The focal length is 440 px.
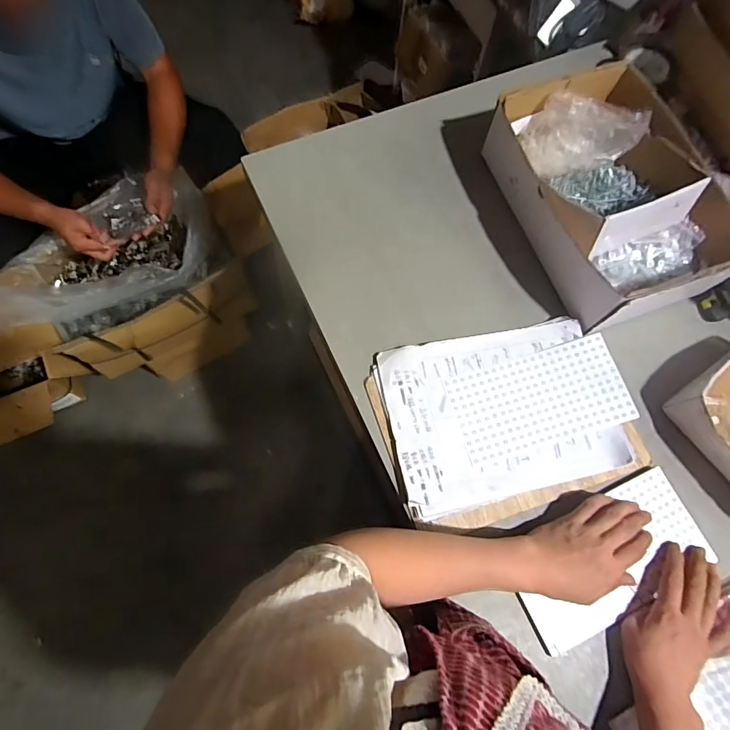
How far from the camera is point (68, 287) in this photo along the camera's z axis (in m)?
0.993

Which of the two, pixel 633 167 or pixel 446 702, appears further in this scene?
pixel 633 167

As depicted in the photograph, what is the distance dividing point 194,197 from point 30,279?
16.25 inches

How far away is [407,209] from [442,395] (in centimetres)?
30.5

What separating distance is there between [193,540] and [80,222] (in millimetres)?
1028

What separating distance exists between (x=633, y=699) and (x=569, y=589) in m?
0.137

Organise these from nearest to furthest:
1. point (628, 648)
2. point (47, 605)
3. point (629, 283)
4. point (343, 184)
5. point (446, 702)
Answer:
1. point (446, 702)
2. point (628, 648)
3. point (629, 283)
4. point (343, 184)
5. point (47, 605)

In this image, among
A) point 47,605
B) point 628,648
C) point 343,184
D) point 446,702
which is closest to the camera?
point 446,702

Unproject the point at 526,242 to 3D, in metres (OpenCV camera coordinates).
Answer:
(0.243, -0.186, 0.681)

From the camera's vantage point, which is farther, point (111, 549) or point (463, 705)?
point (111, 549)

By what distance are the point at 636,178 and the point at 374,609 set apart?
2.289 feet

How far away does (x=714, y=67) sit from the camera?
74.9 centimetres

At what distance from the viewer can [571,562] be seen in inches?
19.59

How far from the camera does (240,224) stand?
1.036 metres

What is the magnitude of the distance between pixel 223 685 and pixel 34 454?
56.24 inches

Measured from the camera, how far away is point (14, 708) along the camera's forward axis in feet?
3.871

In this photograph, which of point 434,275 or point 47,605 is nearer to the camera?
point 434,275

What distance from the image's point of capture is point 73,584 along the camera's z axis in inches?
51.03

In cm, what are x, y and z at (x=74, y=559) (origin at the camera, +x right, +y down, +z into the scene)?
(-89.2, 59.5, 130.9)

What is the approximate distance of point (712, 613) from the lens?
50.4 centimetres

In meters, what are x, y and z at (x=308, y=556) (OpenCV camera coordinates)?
(-0.047, 0.158, 0.358)

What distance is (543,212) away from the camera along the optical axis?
60.9 centimetres

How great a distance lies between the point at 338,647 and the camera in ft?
0.836
